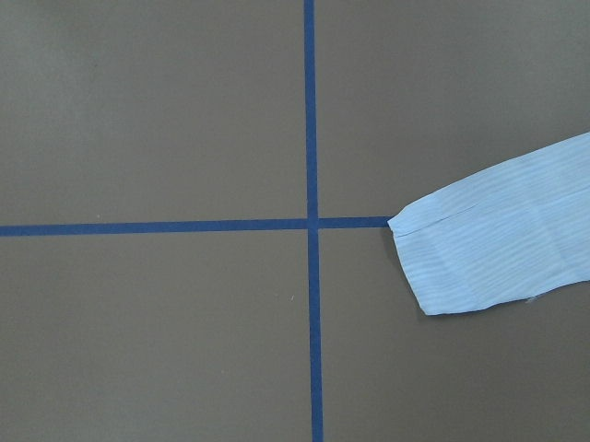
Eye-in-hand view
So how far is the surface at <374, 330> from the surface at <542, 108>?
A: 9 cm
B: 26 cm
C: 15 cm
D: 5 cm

B: 26 cm

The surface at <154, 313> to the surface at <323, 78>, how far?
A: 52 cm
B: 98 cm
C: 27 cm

C: 27 cm

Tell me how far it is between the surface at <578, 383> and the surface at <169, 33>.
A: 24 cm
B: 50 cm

B: 50 cm

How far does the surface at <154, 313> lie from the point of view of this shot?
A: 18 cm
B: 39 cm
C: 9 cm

B: 39 cm

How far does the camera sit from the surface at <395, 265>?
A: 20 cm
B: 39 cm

B: 39 cm

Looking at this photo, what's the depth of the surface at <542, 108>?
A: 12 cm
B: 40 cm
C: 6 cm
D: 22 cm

B: 40 cm

